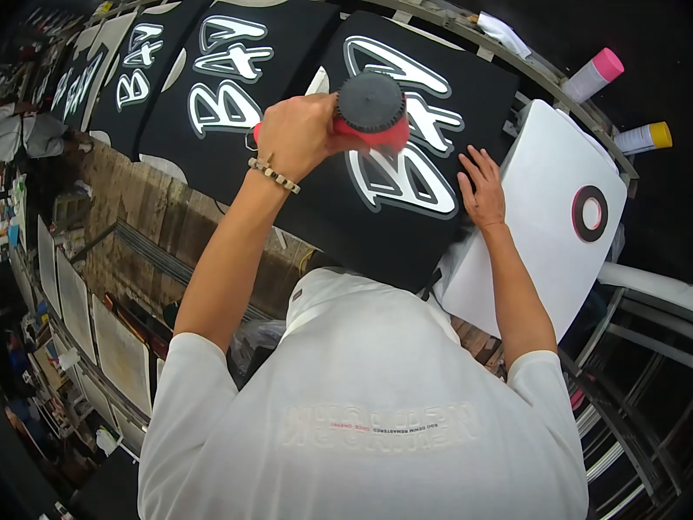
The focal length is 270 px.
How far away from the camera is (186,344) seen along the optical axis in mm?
262

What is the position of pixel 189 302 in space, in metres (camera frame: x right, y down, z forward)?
(-0.189, 0.051, 0.278)

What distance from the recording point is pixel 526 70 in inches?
15.66

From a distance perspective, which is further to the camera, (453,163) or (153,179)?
(153,179)

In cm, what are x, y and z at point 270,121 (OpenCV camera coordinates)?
(-8.6, -15.6, 26.2)

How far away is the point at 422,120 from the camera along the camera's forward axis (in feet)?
1.541

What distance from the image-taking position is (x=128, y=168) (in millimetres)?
1375

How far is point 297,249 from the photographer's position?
4.602 ft

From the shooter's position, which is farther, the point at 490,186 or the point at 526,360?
the point at 490,186

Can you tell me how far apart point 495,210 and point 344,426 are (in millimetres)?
451

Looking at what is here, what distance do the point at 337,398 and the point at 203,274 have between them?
201 millimetres

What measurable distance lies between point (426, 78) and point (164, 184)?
165.1cm

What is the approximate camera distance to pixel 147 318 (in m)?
1.647

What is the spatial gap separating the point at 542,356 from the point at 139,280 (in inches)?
88.26

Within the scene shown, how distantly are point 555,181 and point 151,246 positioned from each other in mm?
2103

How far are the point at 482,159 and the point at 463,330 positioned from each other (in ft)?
3.827

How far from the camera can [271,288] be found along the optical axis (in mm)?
1401

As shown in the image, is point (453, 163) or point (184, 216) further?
point (184, 216)

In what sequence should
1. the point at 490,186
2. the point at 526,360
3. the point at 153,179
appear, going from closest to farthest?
the point at 526,360, the point at 490,186, the point at 153,179

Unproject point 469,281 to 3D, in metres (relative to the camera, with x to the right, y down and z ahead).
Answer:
(0.267, 0.048, 0.536)

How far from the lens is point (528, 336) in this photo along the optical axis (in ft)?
1.001

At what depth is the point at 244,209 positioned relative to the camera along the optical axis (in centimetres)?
27.5

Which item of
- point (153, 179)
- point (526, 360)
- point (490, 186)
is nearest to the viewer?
point (526, 360)
